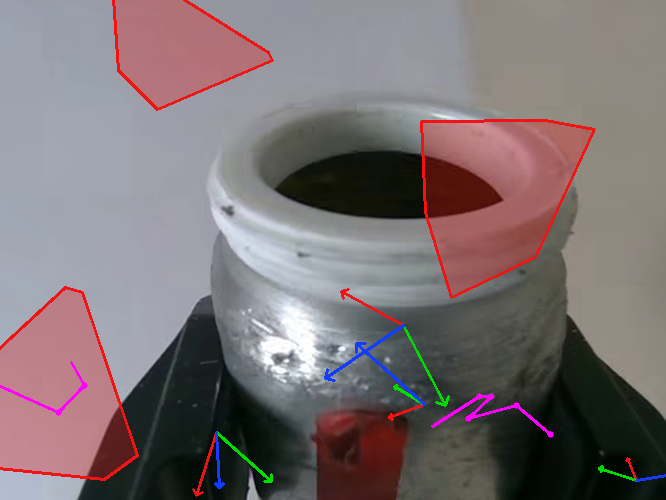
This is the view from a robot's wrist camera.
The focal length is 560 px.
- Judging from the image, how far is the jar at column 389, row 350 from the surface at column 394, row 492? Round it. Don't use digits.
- two centimetres
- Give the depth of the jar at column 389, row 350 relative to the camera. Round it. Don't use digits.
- six centimetres
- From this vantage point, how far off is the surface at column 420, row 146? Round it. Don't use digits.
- seven centimetres
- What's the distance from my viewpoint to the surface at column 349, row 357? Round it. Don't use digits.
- six centimetres
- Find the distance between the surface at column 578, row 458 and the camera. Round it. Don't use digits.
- six centimetres
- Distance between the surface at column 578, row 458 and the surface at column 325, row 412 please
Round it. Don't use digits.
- three centimetres
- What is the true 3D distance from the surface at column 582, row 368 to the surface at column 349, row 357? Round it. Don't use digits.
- three centimetres
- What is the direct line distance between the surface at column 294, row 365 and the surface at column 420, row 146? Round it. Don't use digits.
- three centimetres
